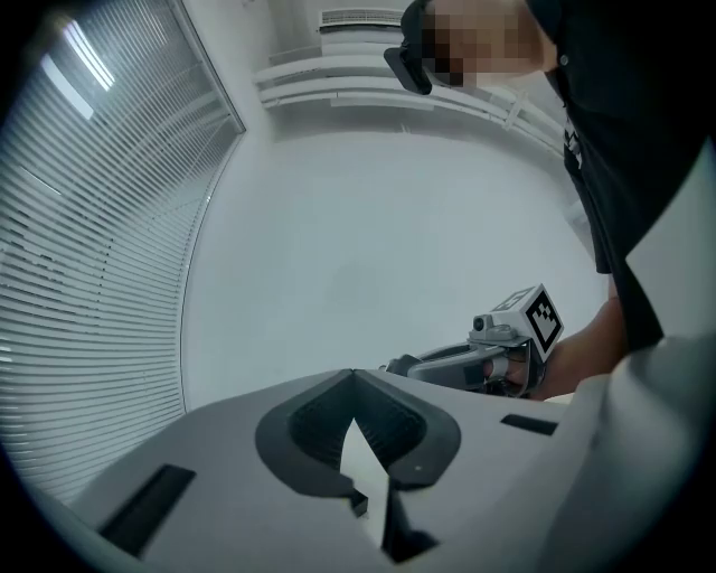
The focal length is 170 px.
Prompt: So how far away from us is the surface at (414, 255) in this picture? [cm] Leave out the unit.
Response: 81.2

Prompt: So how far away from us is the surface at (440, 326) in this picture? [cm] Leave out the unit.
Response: 73.3

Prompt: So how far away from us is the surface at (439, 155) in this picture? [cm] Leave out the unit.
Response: 99.4

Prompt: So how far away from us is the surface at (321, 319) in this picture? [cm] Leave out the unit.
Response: 74.6

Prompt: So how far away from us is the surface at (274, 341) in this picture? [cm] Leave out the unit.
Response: 72.0

